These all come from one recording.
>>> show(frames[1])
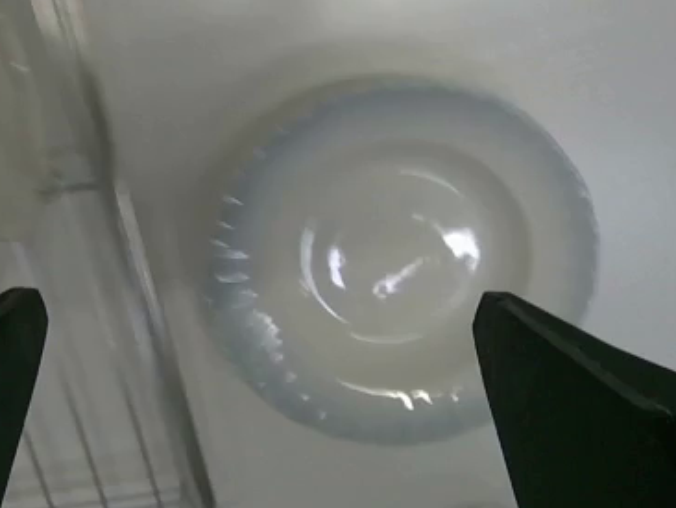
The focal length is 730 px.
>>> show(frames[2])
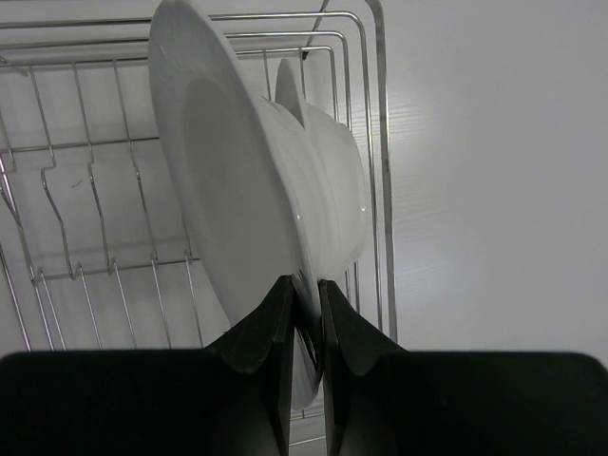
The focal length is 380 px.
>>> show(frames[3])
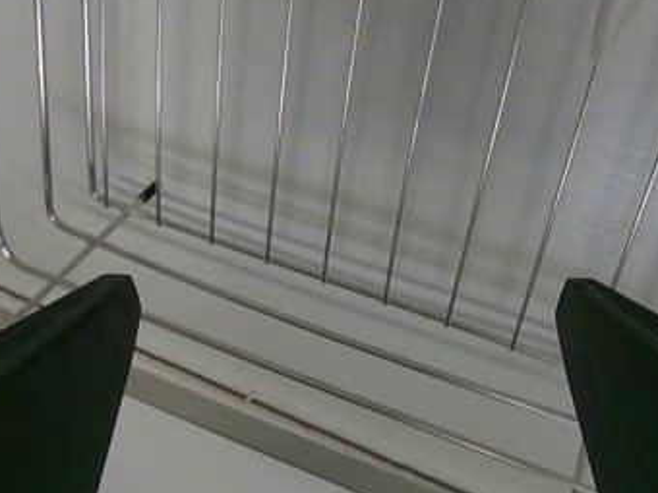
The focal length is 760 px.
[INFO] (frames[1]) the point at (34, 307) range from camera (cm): 14.3
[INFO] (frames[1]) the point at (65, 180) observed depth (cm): 35.0
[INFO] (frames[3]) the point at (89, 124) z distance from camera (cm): 39.0
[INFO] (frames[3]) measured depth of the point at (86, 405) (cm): 12.5
